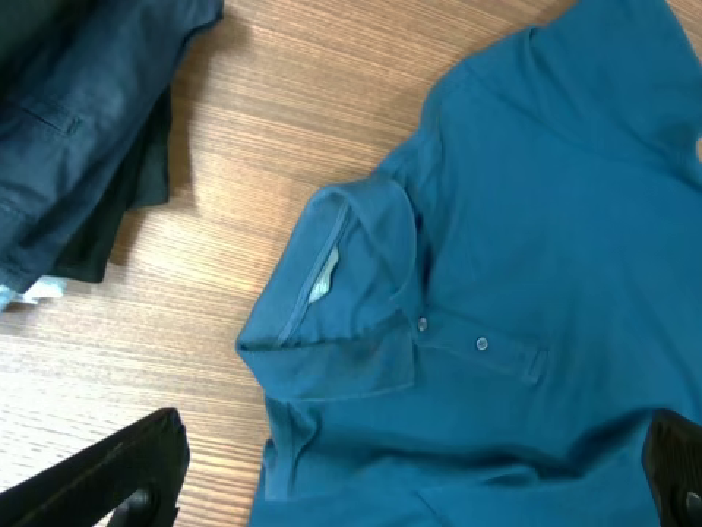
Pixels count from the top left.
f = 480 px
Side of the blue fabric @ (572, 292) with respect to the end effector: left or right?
right
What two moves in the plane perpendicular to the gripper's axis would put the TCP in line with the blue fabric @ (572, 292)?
143mm right and 147mm down
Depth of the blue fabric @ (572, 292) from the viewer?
445mm
